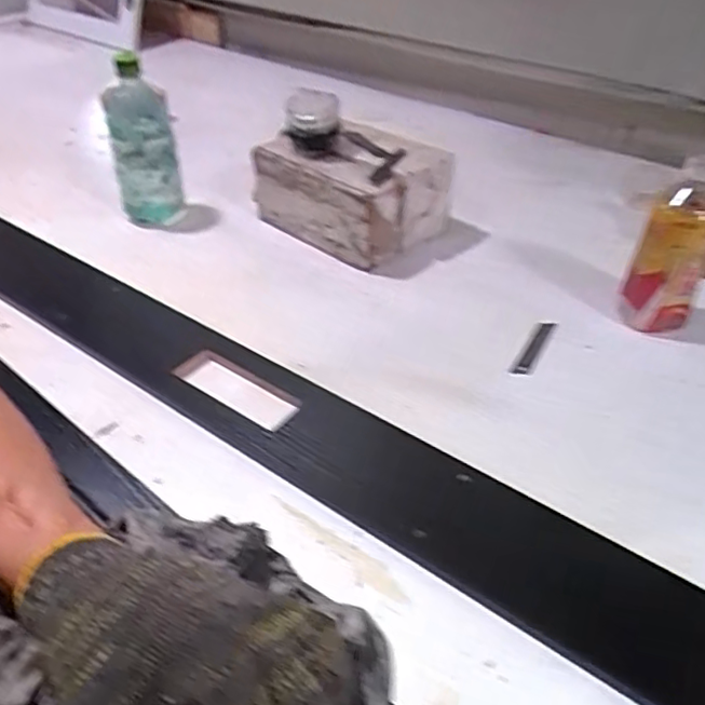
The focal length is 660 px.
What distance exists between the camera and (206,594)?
10.20 inches

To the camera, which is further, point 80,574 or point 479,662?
point 479,662

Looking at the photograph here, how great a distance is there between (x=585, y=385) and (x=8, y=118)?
1.461m

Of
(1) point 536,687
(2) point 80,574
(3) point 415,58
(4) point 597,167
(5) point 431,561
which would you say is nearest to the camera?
(2) point 80,574

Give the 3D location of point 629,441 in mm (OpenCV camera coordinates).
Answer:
(245, 78, 584)

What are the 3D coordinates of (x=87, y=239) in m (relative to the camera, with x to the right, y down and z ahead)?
(-0.350, -0.150, 0.861)

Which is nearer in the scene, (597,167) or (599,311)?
(599,311)

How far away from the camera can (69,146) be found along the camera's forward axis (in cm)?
110.1

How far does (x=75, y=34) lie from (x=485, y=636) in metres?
1.686

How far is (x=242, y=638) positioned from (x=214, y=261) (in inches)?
24.16

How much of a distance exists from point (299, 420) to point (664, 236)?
0.387 metres

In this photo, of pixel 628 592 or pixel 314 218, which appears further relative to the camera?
pixel 314 218

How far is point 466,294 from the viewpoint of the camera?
0.764 m

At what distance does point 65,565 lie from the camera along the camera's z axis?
0.275 meters

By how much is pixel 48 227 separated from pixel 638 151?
94.2 cm

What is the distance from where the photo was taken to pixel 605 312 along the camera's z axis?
714 mm

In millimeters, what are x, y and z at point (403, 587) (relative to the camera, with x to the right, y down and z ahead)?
(36, 169, 473)

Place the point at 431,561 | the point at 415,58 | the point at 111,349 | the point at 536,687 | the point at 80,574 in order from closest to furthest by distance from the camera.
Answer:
the point at 80,574 < the point at 536,687 < the point at 431,561 < the point at 111,349 < the point at 415,58

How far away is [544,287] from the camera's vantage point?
0.747m

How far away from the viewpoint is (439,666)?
42.9 cm

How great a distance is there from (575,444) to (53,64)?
153.8 centimetres

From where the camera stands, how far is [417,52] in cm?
118.2

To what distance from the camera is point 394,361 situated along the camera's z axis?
66.7cm
